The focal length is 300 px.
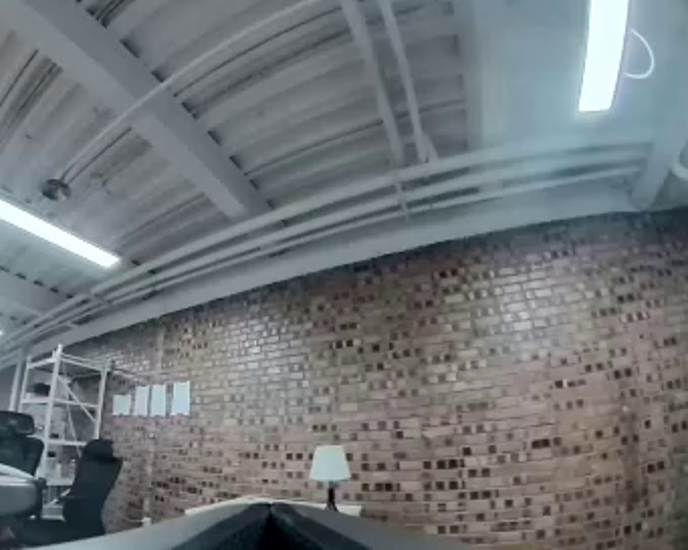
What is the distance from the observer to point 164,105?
1.320 m

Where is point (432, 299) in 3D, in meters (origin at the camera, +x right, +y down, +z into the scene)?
(0.539, 0.135, 1.867)

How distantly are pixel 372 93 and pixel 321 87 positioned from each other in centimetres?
27.6

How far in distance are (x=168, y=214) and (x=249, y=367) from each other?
4.489 feet

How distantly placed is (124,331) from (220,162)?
211.3cm

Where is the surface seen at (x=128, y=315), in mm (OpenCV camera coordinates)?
(-2210, 334, 2618)

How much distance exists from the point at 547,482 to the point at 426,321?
1.096 m

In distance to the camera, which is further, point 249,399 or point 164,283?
point 164,283

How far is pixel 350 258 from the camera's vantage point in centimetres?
214.7

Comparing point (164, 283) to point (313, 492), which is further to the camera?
point (164, 283)

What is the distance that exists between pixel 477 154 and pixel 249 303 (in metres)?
1.779

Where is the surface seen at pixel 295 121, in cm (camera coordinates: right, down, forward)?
(-25.2, -90.8, 175.0)

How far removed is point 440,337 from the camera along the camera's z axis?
174.4 cm

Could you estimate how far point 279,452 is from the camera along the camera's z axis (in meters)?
1.629

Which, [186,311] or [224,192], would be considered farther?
[186,311]

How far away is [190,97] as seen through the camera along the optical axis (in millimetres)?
1472

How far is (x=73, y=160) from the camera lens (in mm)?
1193

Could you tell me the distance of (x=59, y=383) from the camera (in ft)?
6.770

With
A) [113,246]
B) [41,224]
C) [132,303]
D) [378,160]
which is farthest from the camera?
[132,303]

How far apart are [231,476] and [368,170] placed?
2298 mm

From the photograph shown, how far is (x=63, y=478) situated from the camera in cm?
160.8

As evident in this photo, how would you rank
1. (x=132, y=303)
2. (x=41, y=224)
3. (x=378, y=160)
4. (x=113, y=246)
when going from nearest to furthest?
(x=41, y=224)
(x=378, y=160)
(x=113, y=246)
(x=132, y=303)

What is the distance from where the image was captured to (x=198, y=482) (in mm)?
1628
